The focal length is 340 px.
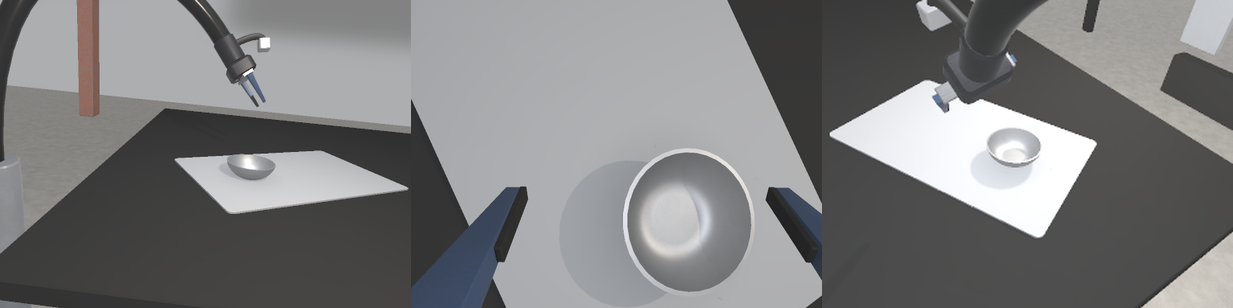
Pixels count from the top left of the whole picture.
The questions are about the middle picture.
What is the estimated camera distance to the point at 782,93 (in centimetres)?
30.7

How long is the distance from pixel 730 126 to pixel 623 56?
0.343 feet

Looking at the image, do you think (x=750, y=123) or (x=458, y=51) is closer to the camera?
(x=458, y=51)

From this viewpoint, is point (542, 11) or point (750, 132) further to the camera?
point (750, 132)

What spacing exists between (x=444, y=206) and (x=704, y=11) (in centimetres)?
25.3

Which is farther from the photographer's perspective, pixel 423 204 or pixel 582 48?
pixel 582 48

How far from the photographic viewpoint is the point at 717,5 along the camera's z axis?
29.7 cm

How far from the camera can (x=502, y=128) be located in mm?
234

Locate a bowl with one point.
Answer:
[688,222]

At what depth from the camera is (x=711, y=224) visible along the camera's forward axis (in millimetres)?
261

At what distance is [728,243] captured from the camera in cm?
25.0

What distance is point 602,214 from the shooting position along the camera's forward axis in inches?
9.65

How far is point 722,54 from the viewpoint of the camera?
29.2 cm

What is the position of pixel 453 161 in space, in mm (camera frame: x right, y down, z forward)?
(-106, 5, 223)

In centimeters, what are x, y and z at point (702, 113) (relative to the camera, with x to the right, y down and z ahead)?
(7.0, -3.3, 27.9)

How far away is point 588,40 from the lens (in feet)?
0.85

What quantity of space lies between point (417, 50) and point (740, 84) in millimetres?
247

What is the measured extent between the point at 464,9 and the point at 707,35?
7.48 inches
